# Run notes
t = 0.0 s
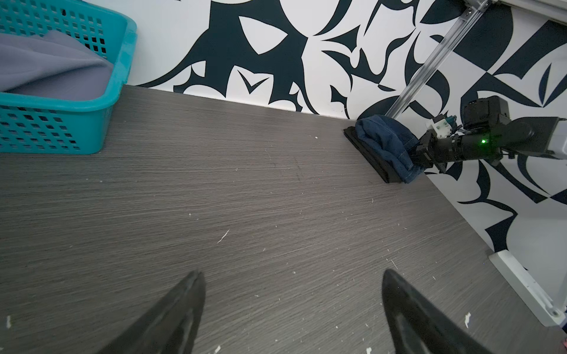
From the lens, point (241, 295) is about 9.7 inches away.
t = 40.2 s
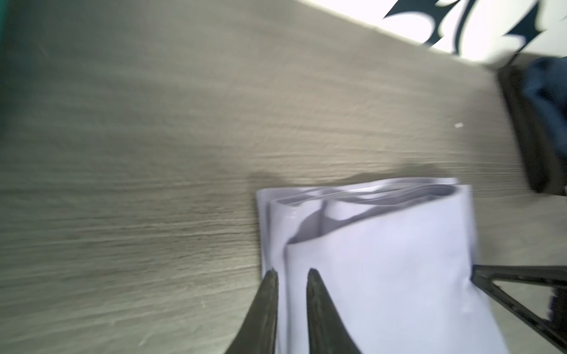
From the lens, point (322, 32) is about 8.5 inches away.
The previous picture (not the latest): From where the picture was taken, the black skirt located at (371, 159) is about 22.7 inches away.
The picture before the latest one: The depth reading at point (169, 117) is 15.3 inches.
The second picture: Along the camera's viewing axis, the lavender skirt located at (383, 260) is 6.5 inches out.
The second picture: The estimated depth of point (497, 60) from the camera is 14.9 inches.
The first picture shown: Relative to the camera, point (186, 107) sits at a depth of 16.8 inches.
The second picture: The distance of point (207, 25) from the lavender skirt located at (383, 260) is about 9.3 inches.
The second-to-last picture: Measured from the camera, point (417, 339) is 2.9 inches away.
